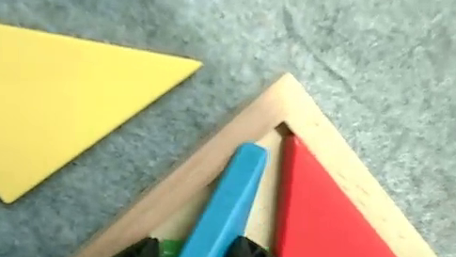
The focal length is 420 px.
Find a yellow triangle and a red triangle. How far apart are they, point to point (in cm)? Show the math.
Yellow triangle: pixel (21, 98), depth ~ 11.2 cm
Red triangle: pixel (327, 242), depth ~ 12.6 cm
Offset across the image ~ 9.5 cm
Depth offset = 12.6 - 11.2 = 1.4 cm
Distance = sqrt(offset across the image**2 + depth offset**2) = sqrt(9.5**2 + 1.4**2) = 9.6 cm
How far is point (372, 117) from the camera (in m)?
0.127
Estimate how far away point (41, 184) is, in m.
0.129
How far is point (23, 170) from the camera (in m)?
0.117
